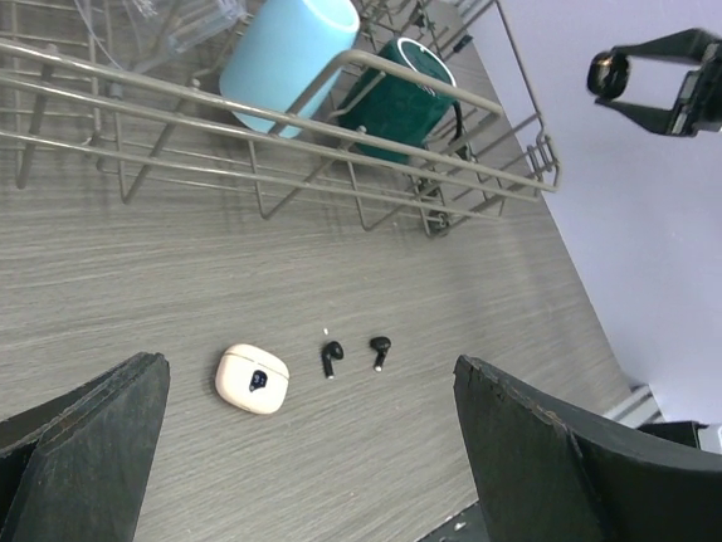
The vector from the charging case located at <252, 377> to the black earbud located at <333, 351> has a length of 9.0 cm.
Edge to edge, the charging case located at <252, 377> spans 5.2 cm.
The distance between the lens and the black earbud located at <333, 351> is 41.2 cm.
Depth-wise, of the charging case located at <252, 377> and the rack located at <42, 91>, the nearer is the rack.
